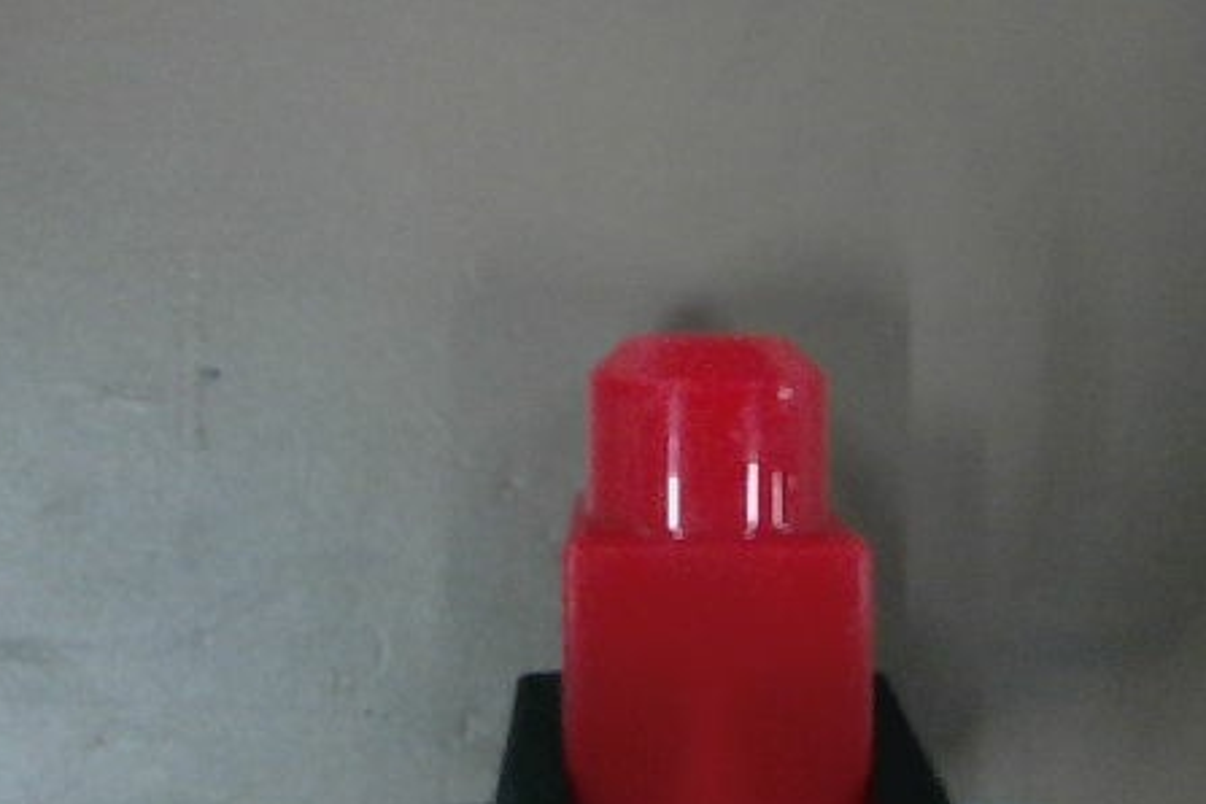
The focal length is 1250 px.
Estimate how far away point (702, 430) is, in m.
0.131
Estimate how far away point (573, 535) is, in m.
0.135
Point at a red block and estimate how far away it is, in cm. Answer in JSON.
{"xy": [716, 584], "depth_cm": 12.8}
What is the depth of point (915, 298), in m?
0.156
